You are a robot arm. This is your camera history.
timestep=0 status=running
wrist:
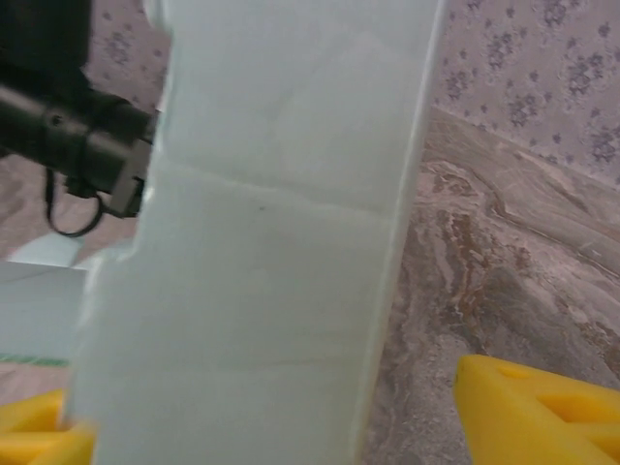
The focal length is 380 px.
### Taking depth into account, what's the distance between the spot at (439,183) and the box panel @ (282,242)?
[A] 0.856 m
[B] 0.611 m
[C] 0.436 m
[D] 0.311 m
[C]

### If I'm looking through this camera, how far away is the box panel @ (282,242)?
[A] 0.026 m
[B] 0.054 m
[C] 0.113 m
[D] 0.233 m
[B]

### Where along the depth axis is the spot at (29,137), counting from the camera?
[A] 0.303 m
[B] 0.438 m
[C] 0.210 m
[C]

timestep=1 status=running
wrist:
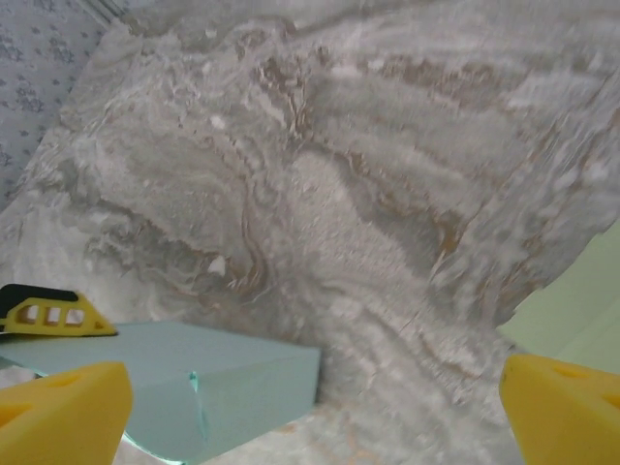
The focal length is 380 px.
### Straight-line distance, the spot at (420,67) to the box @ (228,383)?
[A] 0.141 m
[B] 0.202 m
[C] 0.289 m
[C]

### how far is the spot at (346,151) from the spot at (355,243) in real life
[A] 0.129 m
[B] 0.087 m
[B]

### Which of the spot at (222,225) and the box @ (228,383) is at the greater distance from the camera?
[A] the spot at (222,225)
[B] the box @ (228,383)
[A]

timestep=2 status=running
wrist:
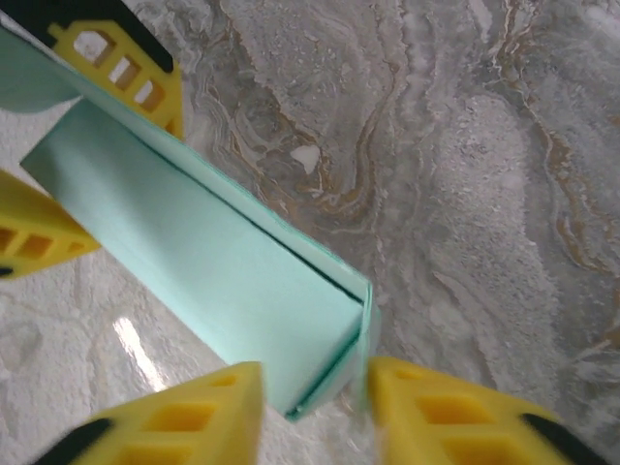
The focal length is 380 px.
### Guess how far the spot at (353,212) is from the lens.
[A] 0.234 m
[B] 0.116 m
[A]

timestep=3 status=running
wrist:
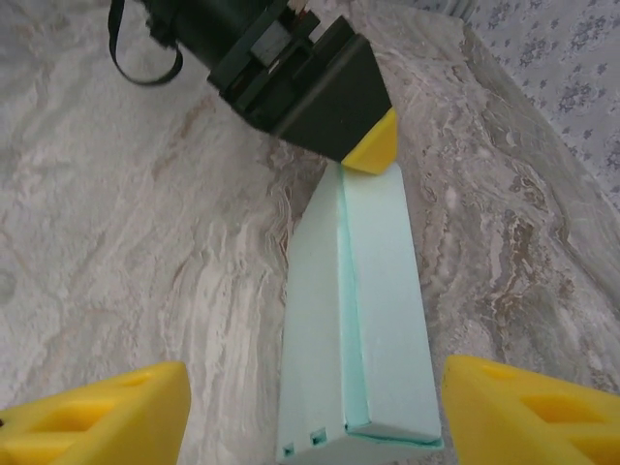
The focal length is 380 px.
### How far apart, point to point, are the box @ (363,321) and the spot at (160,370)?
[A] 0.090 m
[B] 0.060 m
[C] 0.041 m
[A]

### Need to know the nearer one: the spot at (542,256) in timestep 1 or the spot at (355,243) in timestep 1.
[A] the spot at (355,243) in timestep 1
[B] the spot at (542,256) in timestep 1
[B]

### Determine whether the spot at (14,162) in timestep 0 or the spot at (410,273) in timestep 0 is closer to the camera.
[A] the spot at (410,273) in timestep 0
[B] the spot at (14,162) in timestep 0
[A]

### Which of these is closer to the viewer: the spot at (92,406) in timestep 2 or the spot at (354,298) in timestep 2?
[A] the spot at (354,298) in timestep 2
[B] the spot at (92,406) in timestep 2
[A]

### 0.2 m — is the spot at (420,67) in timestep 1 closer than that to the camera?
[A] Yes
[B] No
[B]

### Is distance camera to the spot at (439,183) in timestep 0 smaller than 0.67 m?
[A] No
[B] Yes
[B]

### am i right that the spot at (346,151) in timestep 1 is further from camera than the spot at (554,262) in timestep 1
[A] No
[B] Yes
[B]

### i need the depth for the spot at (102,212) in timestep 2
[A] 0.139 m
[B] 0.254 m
[A]

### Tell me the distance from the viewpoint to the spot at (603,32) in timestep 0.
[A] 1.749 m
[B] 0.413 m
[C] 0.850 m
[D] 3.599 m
[B]

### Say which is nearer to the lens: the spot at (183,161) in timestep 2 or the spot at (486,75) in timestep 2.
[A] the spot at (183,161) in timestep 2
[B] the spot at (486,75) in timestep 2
[A]

